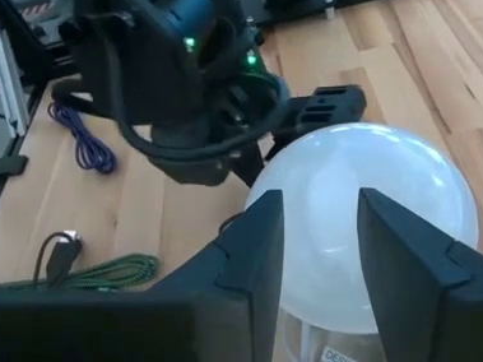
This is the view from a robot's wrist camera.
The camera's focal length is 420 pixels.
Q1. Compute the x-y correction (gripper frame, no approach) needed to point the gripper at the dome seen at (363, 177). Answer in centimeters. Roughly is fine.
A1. right: 2, down: 2

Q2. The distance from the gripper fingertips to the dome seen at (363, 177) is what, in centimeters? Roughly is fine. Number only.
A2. 7

